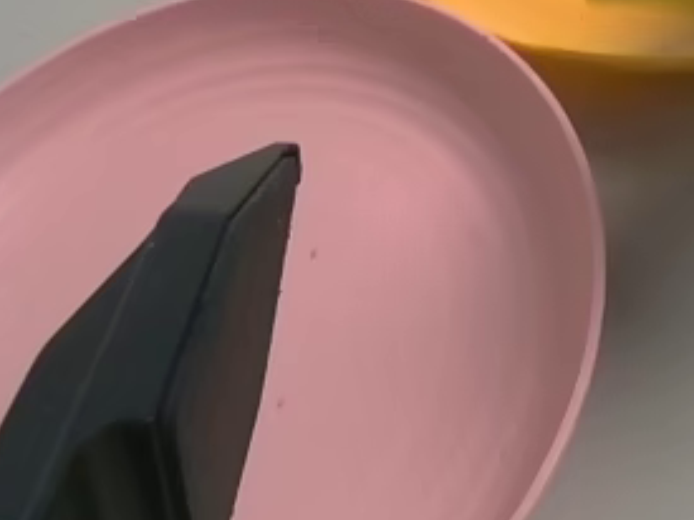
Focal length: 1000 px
Where along the depth axis is pixel (x=283, y=362), counting from the camera?
24.8 centimeters

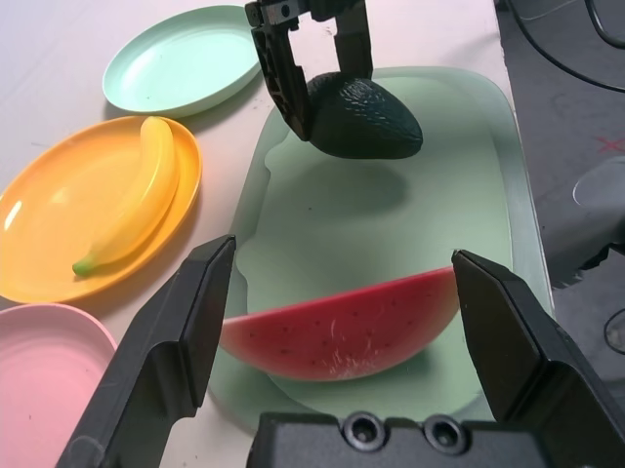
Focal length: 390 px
Where along the depth axis is the mint green plate at (x=181, y=72), counting from the camera?
42.6 centimeters

